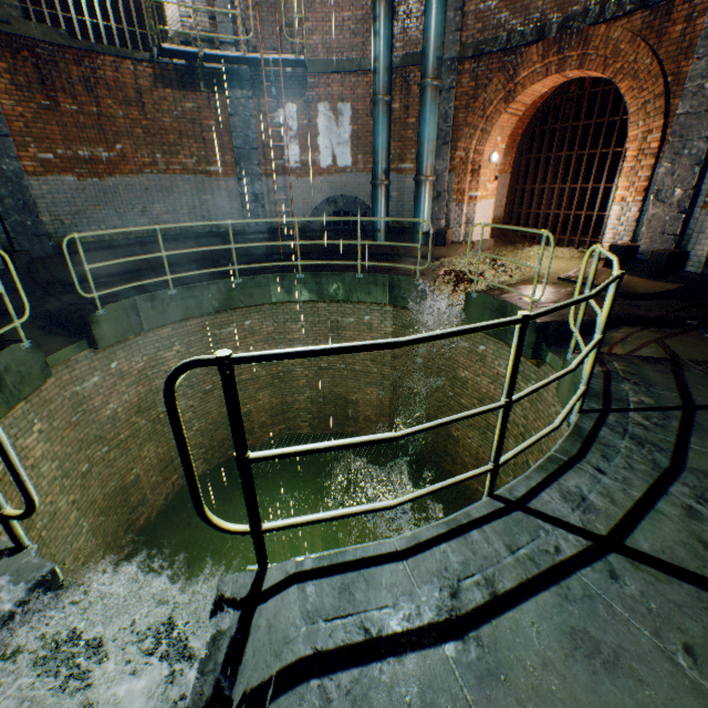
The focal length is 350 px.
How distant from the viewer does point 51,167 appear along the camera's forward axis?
7945mm

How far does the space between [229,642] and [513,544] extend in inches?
60.0

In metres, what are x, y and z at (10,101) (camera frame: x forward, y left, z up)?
(7.20, 6.99, 5.14)

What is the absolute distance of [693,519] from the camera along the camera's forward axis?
210cm

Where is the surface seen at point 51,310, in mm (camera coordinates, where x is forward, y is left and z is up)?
(6301, 5385, 778)

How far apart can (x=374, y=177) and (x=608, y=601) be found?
10.6 m

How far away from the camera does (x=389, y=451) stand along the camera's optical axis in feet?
35.0

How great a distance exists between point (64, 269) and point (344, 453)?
28.4 ft

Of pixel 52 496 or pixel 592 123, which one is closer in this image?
pixel 52 496

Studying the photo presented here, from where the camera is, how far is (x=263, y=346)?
9.35 m

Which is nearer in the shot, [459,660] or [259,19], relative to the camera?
[459,660]

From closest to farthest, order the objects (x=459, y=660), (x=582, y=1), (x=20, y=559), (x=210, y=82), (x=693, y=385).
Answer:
(x=459, y=660) < (x=20, y=559) < (x=693, y=385) < (x=582, y=1) < (x=210, y=82)

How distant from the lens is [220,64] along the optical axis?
9141mm

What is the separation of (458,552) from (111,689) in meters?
1.91

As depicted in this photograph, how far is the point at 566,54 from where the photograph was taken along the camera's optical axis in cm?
743

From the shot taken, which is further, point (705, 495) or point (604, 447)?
point (604, 447)

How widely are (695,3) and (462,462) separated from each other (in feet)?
30.7

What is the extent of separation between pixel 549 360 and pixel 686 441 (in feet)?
9.18

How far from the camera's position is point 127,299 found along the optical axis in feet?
21.7

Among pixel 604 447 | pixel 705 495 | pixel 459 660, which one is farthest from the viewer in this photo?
pixel 604 447

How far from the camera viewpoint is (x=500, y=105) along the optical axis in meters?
8.66

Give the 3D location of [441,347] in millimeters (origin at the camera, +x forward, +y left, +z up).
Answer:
(8312, -2065, 143)

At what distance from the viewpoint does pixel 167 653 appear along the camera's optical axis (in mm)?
8992
